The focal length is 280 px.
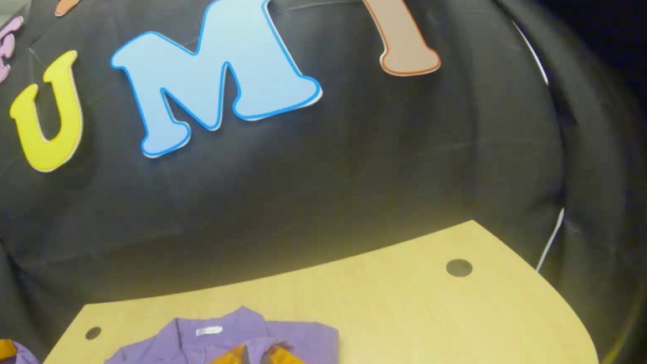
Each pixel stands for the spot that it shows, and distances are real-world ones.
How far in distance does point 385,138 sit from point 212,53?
0.348 meters

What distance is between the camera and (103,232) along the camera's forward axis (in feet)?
1.474

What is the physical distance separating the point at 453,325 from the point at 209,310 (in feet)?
1.521

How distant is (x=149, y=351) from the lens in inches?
12.51

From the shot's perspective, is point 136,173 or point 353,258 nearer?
point 136,173

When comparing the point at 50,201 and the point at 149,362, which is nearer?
the point at 149,362

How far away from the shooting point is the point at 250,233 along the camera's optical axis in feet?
1.653

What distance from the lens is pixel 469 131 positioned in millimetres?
524

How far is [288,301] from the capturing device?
0.456 metres

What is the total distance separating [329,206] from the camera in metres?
0.514

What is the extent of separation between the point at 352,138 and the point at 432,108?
0.189m

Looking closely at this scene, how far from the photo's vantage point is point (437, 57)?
18.13 inches

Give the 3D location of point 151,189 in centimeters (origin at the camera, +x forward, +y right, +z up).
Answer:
(44.7, -33.0, -0.5)

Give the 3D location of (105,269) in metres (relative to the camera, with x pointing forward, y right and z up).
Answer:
(0.472, -0.532, -0.229)

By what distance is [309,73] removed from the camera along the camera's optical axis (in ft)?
1.396

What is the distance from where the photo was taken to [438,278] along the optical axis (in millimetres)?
448

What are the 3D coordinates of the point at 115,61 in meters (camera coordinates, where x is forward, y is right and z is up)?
(0.369, -0.375, 0.305)

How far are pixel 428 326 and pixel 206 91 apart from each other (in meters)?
0.563

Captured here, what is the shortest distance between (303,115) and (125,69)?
35.8 centimetres

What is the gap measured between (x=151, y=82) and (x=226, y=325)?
1.734 ft

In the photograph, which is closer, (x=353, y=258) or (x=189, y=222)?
(x=189, y=222)
